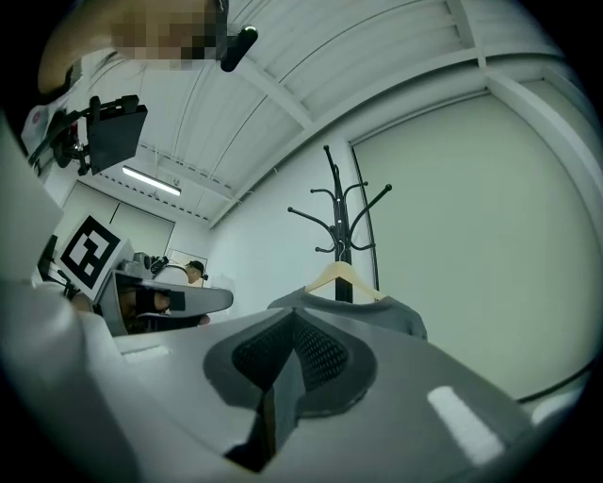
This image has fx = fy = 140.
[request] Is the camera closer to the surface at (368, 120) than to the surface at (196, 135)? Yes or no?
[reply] yes
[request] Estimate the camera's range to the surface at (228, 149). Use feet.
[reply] 5.7
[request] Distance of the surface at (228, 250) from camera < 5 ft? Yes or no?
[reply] no
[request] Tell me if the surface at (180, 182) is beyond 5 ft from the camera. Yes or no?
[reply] yes
